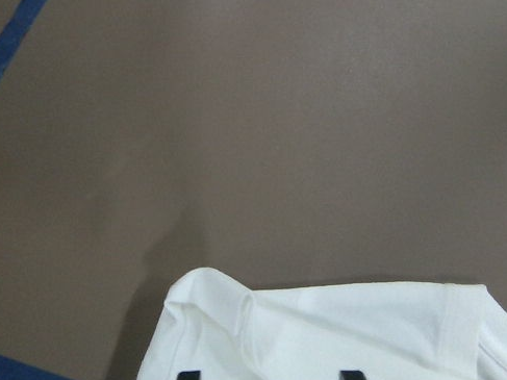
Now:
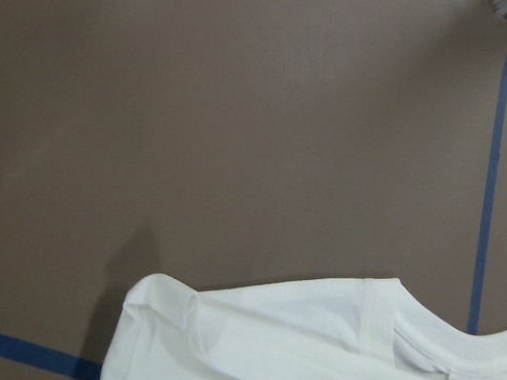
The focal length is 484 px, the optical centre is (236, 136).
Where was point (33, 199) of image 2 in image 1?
[110, 222]
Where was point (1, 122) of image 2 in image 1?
[76, 132]
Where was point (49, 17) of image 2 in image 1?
[128, 12]
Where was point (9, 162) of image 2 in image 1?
[85, 179]
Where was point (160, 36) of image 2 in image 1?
[250, 35]
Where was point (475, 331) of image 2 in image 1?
out of view
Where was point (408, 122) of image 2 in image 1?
out of view
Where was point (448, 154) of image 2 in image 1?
out of view
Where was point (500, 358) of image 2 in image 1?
out of view
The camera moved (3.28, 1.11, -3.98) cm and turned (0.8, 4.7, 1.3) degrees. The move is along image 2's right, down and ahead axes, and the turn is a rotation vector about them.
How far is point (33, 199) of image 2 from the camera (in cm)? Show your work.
Match in image 1: (110, 222)
Lens distortion: small
Corrected for the turn = (110, 222) rotated by (-0.8, -4.7, -1.3) degrees = (68, 235)
Shift in y = 235 - 199 = 36 px
Pixels from centre = 235 - 136 = 99 px
Depth = (focal length × move down - pixels from centre × move ahead) / shift = (484 × 1.11 - 99 × (-3.98)) / 36 = (537.24 - (-394.02)) / 36 = 931.26 / 36 = 25.9 cm
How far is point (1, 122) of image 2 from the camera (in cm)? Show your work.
Match in image 1: (76, 132)
Lens distortion: small
Corrected for the turn = (76, 132) rotated by (-0.8, -4.7, -1.3) degrees = (31, 143)
Shift in x = 31 - 1 = 30 px
Pixels from centre = 31 - 236 = -205 px
Depth = (focal length × move right - pixels from centre × move ahead) / shift = (484 × 3.28 - (-205) × (-3.98)) / 30 = (1587.52 - 815.9) / 30 = 771.62 / 30 = 25.7 cm
